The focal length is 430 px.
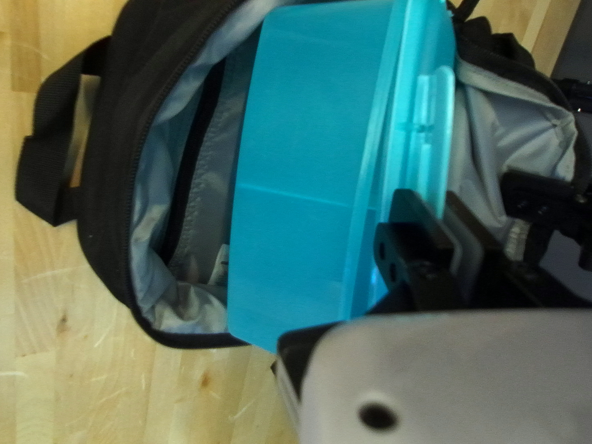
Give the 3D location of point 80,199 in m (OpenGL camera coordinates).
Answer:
(-0.141, 0.015, -0.269)

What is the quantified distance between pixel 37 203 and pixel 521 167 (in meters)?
0.314

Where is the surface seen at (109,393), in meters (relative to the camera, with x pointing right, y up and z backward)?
(-0.167, -0.154, -0.373)

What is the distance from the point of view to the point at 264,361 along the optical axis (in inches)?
19.26

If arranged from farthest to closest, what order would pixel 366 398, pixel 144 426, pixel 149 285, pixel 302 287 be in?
1. pixel 144 426
2. pixel 149 285
3. pixel 302 287
4. pixel 366 398

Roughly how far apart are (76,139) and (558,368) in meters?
0.270

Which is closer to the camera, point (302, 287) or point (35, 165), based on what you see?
point (302, 287)

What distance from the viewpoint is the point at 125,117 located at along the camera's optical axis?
22.6 centimetres

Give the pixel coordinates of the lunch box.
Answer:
[311,164]

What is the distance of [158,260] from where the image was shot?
0.251 meters

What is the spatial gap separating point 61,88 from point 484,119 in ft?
0.842

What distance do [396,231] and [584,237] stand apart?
0.538 feet

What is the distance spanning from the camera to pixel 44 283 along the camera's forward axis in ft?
0.977

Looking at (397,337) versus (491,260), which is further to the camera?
(491,260)

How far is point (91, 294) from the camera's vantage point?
1.065 ft

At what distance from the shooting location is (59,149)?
0.252 m

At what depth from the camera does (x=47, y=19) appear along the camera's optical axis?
0.236 meters

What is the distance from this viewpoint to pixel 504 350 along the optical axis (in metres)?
0.084
